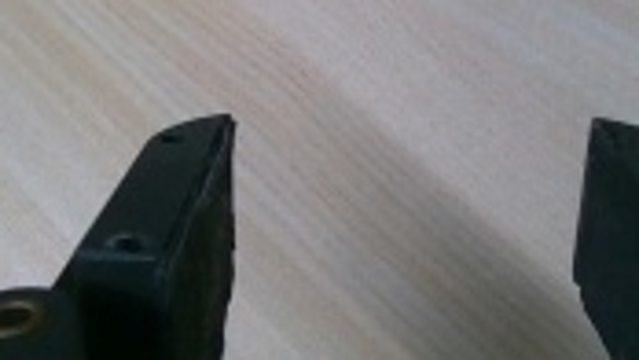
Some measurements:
**Question:** What's the depth to the point at (75, 347) (centimetres)? No need to be exact.
**Answer:** 7

**Question:** Would you say the point at (449, 12) lies more than 7 centimetres from where the camera is? (yes/no)
**Answer:** yes

**Question:** Assess if the point at (104, 141) is at a larger distance from the camera than the point at (152, 332). (yes/no)
**Answer:** yes

